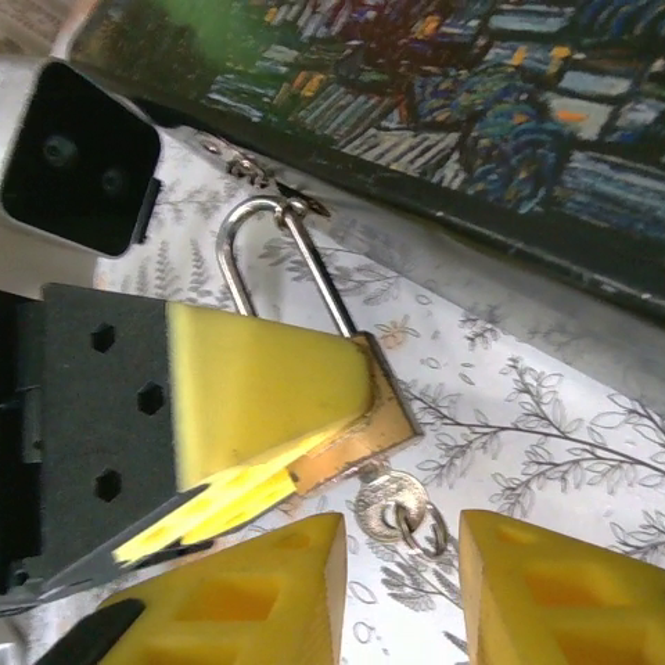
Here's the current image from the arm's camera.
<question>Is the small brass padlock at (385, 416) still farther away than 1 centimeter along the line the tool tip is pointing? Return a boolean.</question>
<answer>True</answer>
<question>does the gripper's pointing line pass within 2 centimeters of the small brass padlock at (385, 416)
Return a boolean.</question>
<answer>True</answer>
